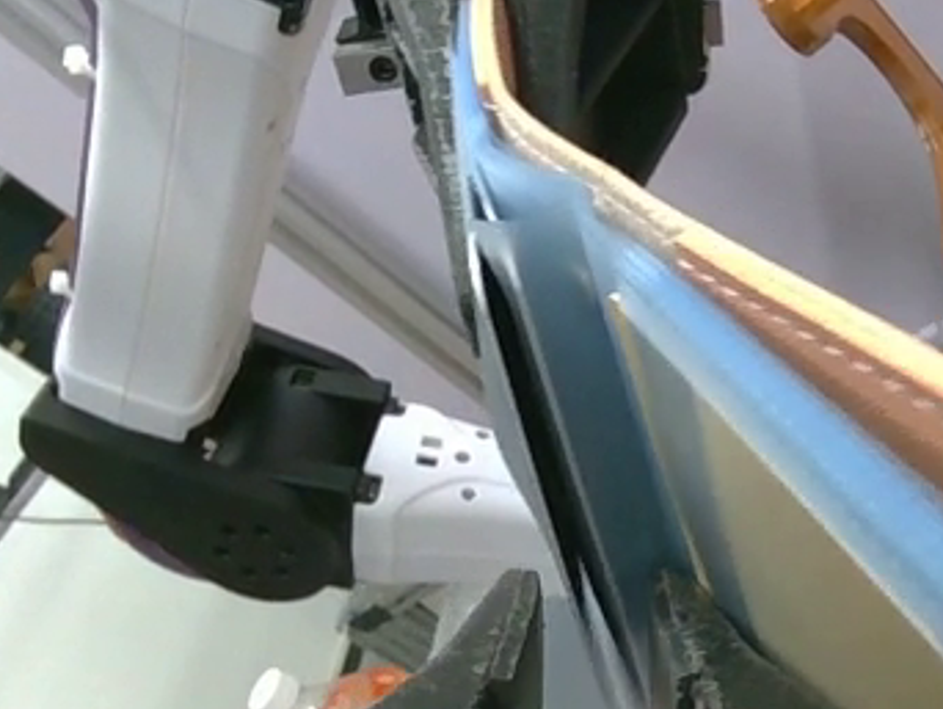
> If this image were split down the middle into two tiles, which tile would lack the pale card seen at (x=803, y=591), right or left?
left
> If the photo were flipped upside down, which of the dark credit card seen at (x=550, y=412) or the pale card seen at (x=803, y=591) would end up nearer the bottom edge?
the dark credit card
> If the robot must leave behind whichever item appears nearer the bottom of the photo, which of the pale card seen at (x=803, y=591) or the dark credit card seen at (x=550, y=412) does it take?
the dark credit card
